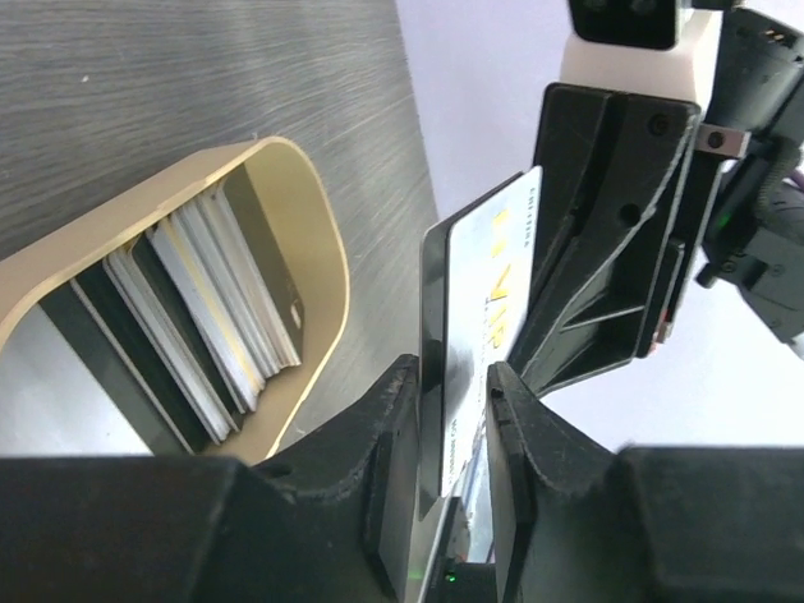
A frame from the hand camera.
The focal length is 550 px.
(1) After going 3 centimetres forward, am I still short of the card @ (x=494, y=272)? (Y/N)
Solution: N
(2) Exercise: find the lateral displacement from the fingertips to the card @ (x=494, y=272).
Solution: 1.1 centimetres right
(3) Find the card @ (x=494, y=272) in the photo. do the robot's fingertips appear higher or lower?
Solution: lower
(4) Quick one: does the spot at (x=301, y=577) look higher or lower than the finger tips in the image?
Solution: lower
